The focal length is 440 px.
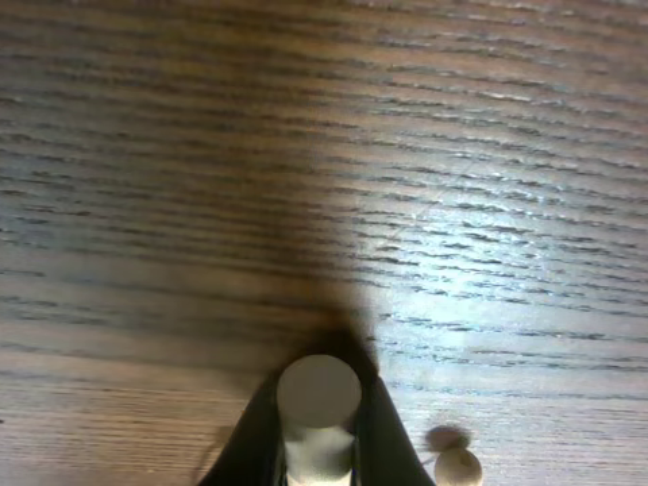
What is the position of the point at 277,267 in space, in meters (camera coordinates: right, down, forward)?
(-0.008, 0.004, 0.076)

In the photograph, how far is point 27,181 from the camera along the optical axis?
63 mm

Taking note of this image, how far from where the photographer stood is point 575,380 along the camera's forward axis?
100 mm

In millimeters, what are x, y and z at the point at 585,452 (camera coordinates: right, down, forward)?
(70, 57, 121)

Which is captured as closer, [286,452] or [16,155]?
[16,155]

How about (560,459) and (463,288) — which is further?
(560,459)

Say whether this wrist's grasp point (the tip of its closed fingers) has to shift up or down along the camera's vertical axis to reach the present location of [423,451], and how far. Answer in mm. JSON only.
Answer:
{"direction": "down", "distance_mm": 20}

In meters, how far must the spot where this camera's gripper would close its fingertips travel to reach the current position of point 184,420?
0.03

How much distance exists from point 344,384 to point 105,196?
0.05 meters

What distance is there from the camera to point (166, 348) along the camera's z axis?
0.09 m

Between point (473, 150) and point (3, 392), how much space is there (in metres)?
0.11

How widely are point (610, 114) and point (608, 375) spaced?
0.212 ft

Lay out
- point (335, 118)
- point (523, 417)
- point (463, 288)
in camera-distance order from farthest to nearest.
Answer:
point (523, 417) > point (463, 288) > point (335, 118)

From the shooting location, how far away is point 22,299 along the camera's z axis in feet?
0.25

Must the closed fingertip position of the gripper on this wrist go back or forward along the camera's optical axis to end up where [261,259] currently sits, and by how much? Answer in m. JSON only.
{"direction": "back", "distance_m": 0.020}

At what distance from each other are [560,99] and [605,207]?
0.02m

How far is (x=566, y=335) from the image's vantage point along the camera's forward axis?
9.1cm

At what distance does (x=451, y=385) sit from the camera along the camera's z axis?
0.10m

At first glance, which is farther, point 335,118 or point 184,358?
point 184,358

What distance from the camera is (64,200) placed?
6.6cm

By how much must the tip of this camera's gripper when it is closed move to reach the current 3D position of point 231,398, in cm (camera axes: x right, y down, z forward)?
(-1.6, 0.1, 0.3)

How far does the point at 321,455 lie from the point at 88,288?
5.2 cm

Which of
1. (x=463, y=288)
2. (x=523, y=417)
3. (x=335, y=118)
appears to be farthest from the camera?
(x=523, y=417)

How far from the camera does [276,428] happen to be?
0.239 ft

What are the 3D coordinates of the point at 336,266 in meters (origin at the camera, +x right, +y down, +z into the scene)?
(0.002, 0.004, 0.077)

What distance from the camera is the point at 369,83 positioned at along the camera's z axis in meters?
0.06
